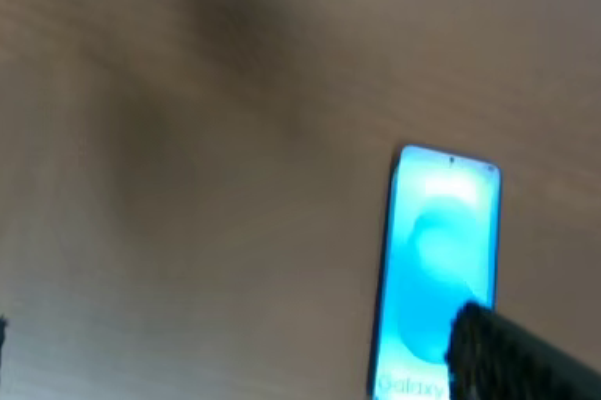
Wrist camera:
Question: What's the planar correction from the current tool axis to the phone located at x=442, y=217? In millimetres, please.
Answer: right 132, down 104

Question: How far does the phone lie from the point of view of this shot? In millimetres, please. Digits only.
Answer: 315

